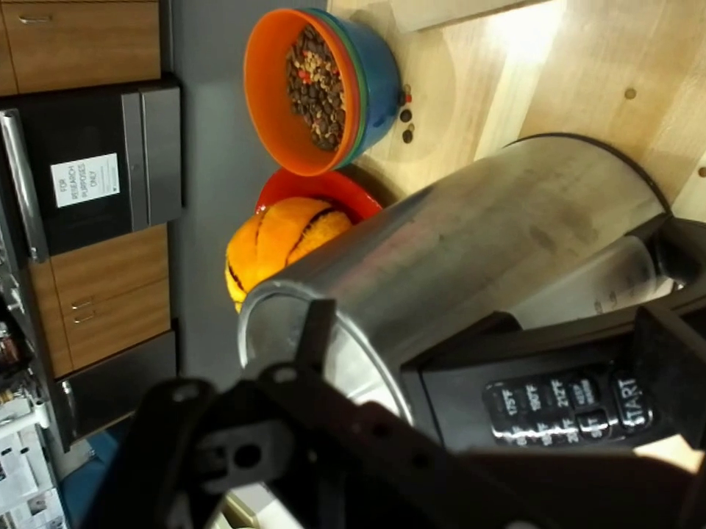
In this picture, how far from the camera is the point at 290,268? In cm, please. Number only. 23.6
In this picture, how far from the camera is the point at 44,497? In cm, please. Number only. 476.2
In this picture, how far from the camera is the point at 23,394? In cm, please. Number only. 403.4
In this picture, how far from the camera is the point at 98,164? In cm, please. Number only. 297.6
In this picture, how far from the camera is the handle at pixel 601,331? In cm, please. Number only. 17.2
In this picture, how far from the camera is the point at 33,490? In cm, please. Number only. 464.0
